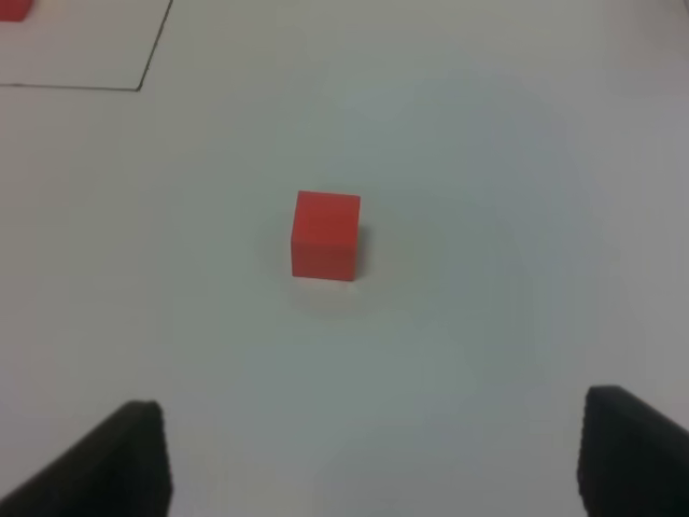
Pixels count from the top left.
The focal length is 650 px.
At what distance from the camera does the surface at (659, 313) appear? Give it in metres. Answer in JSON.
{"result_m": 0.411}
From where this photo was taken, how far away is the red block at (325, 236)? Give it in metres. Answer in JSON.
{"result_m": 0.393}
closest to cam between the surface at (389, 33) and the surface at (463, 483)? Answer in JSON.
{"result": "surface at (463, 483)"}
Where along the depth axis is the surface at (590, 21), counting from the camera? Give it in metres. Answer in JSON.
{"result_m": 0.605}
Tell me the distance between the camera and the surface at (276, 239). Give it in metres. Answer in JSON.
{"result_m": 0.436}
